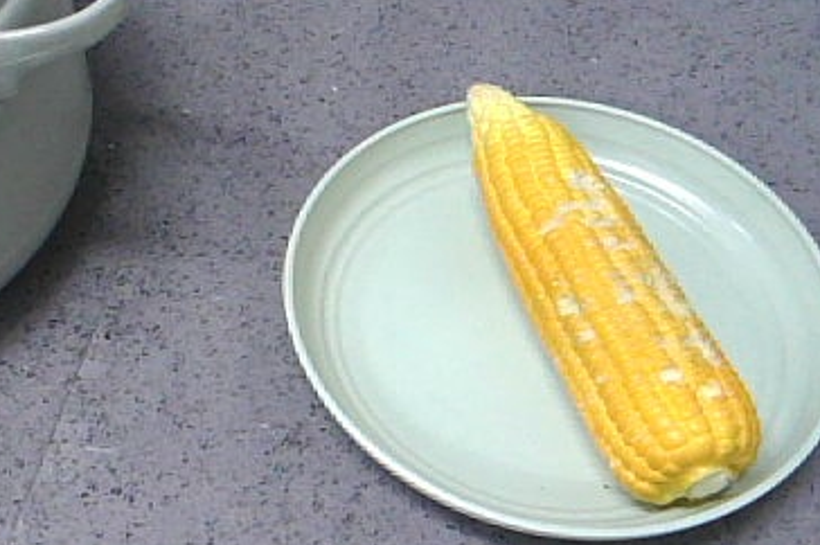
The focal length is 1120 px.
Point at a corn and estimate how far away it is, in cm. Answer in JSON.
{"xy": [665, 406], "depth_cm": 34.4}
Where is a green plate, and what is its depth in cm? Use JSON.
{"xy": [420, 354], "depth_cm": 40.4}
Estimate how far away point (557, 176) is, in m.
0.40
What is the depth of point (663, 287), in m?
0.37
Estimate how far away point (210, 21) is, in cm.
52.5
